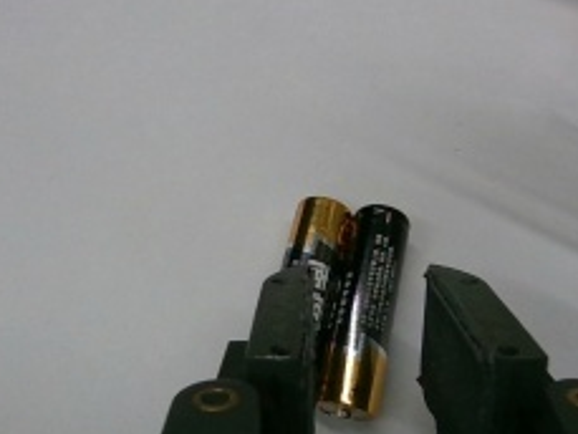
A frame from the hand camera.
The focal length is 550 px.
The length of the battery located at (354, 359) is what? 5.1 cm
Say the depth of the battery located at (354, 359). 11.8 cm
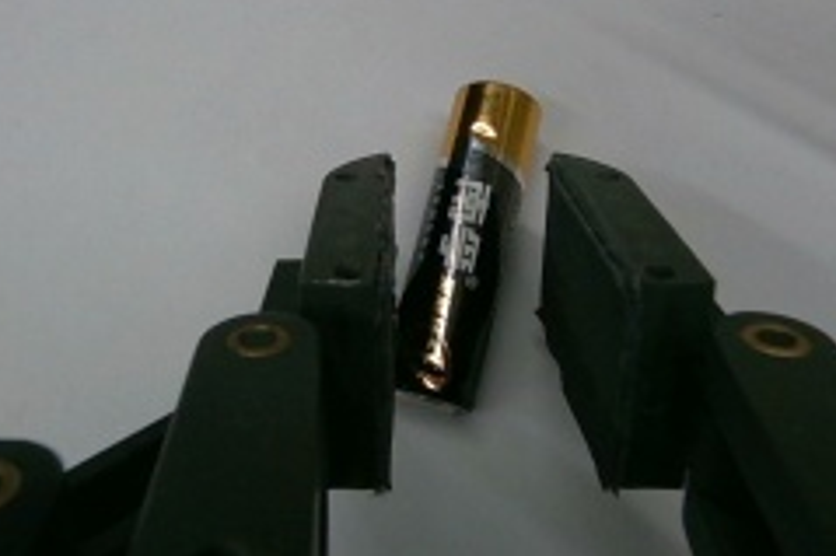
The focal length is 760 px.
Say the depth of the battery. 10.9 cm
